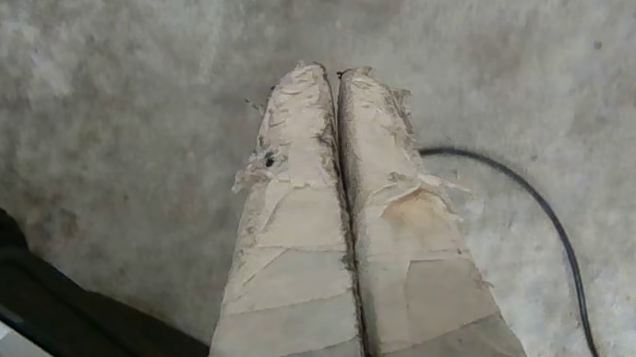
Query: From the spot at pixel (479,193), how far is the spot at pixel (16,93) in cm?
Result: About 45.4 centimeters, straight-line.
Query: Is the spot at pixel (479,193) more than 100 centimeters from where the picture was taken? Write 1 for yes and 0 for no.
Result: 0
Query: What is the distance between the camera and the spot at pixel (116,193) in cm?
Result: Roughly 57.0 centimeters.
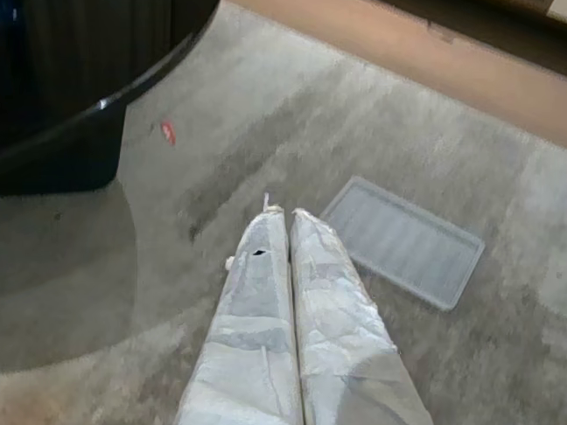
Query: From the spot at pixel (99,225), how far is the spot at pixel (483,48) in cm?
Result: About 112.7 centimeters, straight-line.
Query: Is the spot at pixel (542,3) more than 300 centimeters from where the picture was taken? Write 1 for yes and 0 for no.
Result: 0
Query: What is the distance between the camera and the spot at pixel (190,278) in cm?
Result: Roughly 88.6 centimeters.
